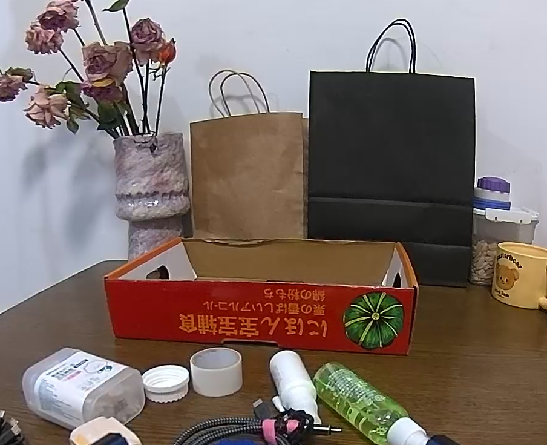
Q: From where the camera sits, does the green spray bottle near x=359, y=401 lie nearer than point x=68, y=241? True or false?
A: true
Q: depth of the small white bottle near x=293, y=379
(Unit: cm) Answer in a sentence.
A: The small white bottle near x=293, y=379 has a depth from the camera of 32.9 cm.
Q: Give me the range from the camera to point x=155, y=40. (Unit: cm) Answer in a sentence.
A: From the lens, point x=155, y=40 is about 63.5 cm away.
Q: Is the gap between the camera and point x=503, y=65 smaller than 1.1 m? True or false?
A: true
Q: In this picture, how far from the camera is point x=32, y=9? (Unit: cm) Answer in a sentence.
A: From the viewpoint of this photo, point x=32, y=9 is 87.4 cm away.
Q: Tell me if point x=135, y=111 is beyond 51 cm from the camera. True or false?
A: true
